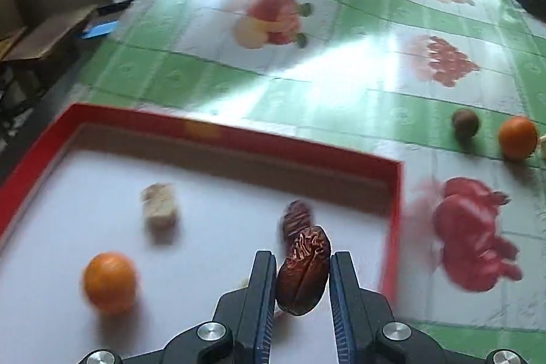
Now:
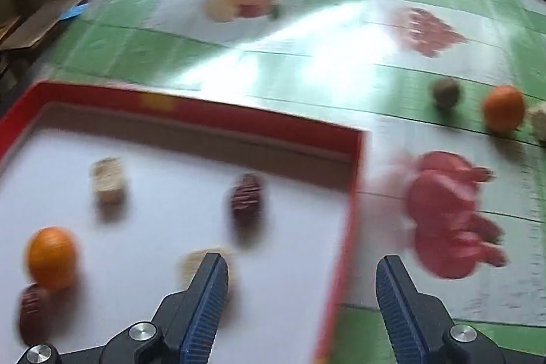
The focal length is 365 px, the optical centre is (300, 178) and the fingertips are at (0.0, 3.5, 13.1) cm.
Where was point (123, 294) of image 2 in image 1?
[182, 314]
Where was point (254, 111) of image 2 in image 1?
[296, 141]
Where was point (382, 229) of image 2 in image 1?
[415, 249]
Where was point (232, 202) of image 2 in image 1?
[283, 228]
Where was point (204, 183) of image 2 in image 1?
[251, 208]
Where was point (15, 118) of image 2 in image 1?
[50, 139]
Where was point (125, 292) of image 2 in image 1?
[184, 312]
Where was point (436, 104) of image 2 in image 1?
[456, 132]
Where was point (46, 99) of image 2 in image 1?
[81, 120]
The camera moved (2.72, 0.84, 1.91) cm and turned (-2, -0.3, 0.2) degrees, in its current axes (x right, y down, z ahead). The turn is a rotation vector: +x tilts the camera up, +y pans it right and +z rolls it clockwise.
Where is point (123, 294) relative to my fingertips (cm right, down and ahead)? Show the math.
In image 1: (182, 314)
Lens distortion: too large to triangulate
Depth ≈ 16.5 cm
Right of the camera ≈ -9.1 cm
Down from the camera ≈ 6.0 cm
Offset = (right, down, depth) - fingertips = (-9.1, 6.0, 16.5) - (0.0, 3.5, 13.1) = (-9.1, 2.5, 3.4) cm
Is that point where the fingertips would close? no
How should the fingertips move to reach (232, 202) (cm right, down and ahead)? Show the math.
In image 1: (283, 228)
Lens distortion: small
With the camera's turn undone = (283, 228) rotated by (2, 0.3, -0.2) degrees = (285, 215)
Disparity in x = 285 - 232 = 53 px
Pixels from centre = 285 - 300 = -15 px
Depth = (focal length * move right - pixels from centre * move ahead) / disparity = (365 * 2.72 - (-15) * 1.91) / 53 = (992.8 - (-28.65)) / 53 = 1021.45 / 53 = 19.3 cm
Right of the camera = (x - centre x) * depth / focal length = (232 - 300) * 19.3 / 365 = -3.6 cm
Down from the camera = (y - centre y) * depth / focal length = (202 - 178) * 19.3 / 365 = 1.3 cm
Offset = (right, down, depth) - fingertips = (-3.6, 1.3, 19.3) - (0.0, 3.5, 13.1) = (-3.6, -2.2, 6.2) cm
Is that point where the fingertips would close? no
